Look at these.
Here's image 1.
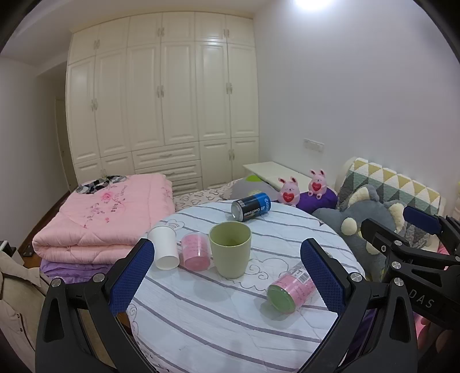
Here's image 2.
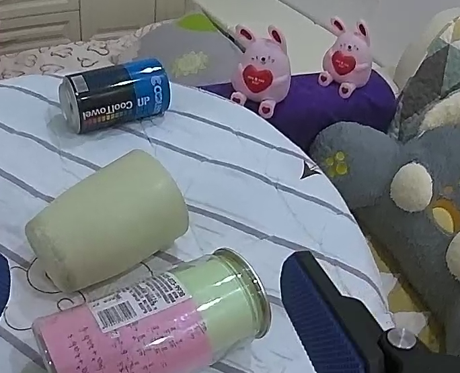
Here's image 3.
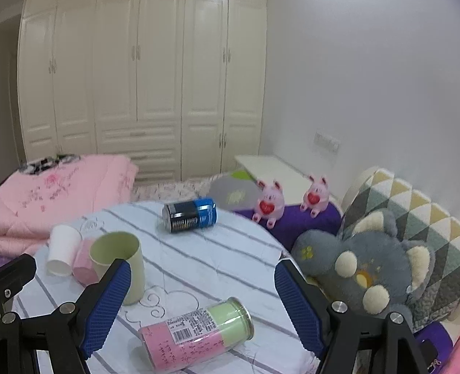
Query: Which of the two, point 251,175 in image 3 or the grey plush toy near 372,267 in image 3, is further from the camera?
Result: point 251,175 in image 3
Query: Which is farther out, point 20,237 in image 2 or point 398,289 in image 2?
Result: point 398,289 in image 2
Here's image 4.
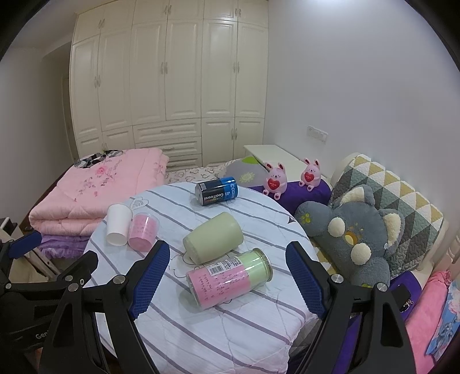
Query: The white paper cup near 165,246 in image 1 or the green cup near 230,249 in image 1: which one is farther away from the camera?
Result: the white paper cup
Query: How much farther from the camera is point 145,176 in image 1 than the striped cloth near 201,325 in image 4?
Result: 121.7 cm
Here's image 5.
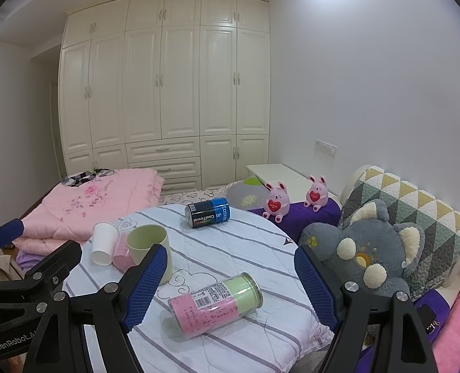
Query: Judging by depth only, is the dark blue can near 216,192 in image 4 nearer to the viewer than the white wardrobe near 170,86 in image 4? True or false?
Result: true
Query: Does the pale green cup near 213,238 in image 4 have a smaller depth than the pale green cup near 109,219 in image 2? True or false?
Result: false
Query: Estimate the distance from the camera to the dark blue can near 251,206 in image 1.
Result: approximately 50.3 cm
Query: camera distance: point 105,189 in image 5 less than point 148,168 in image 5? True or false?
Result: true
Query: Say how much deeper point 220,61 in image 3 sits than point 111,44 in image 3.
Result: approximately 37.8 cm
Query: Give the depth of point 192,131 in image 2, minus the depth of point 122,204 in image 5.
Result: -54.4 cm
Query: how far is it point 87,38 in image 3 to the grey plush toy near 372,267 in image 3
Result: approximately 239.5 cm
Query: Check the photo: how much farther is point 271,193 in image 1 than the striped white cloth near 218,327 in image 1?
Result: approximately 105.7 cm
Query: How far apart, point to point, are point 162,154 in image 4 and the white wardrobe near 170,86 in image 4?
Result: approximately 80.0 cm
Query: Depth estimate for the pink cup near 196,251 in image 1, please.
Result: approximately 33.5 cm
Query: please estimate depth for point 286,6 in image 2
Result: approximately 162.4 cm
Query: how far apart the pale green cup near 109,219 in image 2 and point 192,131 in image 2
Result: approximately 20.1 cm
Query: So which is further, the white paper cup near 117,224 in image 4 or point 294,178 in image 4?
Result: point 294,178 in image 4
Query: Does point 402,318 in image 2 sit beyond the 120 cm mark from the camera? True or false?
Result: false
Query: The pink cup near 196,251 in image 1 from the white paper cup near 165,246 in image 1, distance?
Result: approximately 6.8 cm
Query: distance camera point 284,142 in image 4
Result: approximately 172.8 cm
